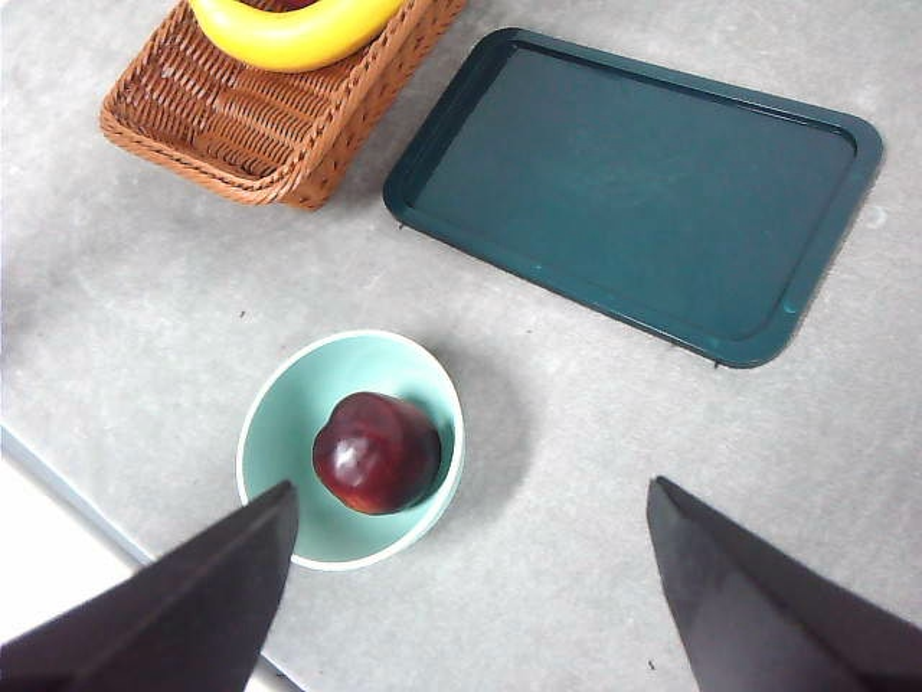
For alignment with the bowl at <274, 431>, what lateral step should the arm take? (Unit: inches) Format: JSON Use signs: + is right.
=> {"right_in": -4.1}
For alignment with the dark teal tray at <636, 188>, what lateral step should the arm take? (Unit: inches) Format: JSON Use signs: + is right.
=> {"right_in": 3.8}
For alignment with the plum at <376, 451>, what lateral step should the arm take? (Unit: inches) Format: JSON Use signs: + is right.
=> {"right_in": -1.8}
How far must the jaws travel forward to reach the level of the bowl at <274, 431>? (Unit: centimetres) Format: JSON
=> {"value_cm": 19.9}
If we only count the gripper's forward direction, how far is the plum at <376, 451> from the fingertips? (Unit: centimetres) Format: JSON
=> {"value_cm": 16.7}
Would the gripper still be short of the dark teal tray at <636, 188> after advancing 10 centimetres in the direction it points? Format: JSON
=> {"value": true}
